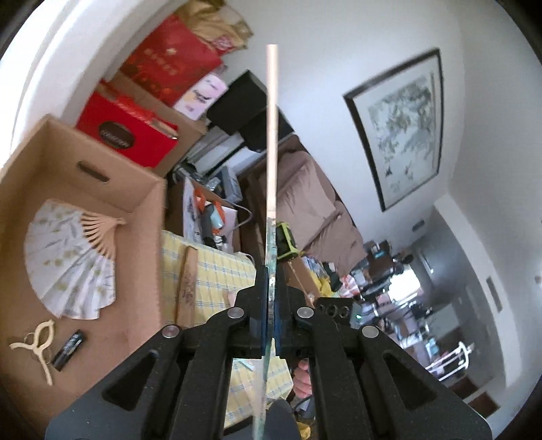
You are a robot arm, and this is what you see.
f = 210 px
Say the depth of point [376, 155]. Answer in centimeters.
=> 149.9 cm
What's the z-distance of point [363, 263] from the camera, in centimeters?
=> 284.8 cm
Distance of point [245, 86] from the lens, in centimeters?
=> 61.4 cm
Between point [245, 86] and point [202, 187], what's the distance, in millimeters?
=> 445 mm
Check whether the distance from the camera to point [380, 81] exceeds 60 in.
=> No
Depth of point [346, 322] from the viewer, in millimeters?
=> 264 mm
